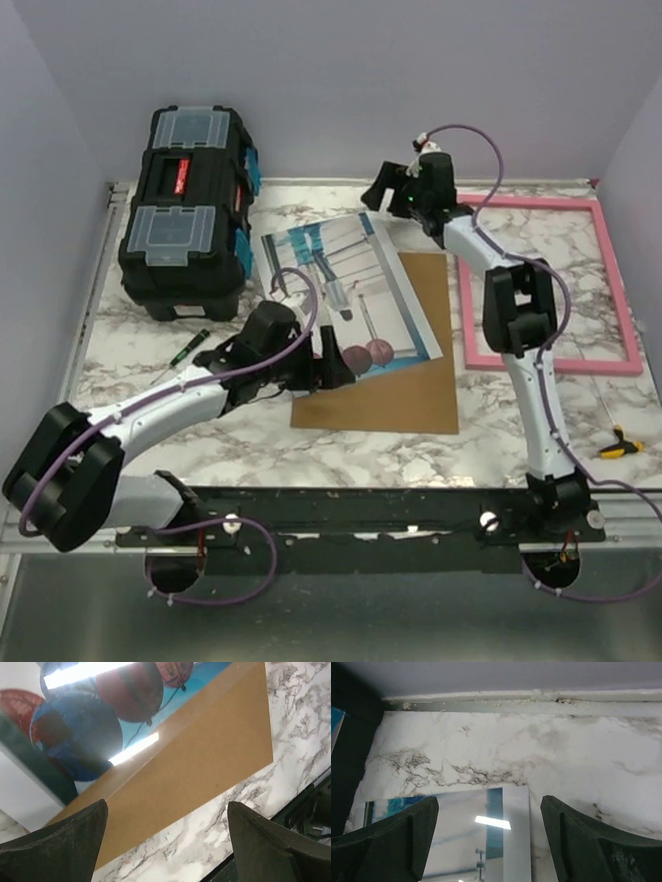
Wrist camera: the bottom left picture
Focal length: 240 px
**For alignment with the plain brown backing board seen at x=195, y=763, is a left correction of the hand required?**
No

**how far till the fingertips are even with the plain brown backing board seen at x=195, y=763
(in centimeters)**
10 cm

